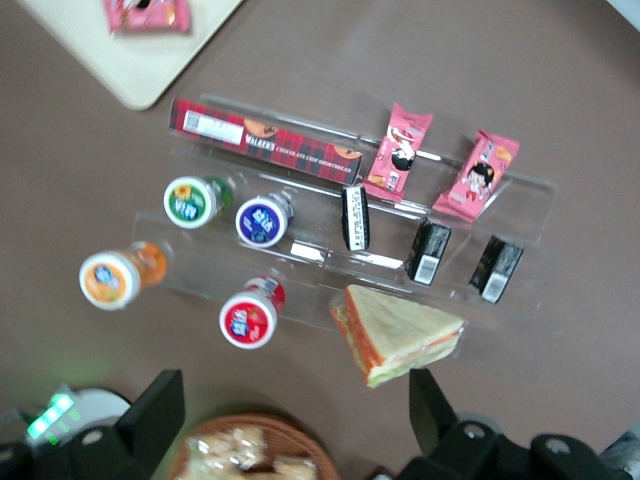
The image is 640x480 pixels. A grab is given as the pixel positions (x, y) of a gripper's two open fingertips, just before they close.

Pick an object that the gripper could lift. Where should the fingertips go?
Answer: [[449, 159], [494, 194]]

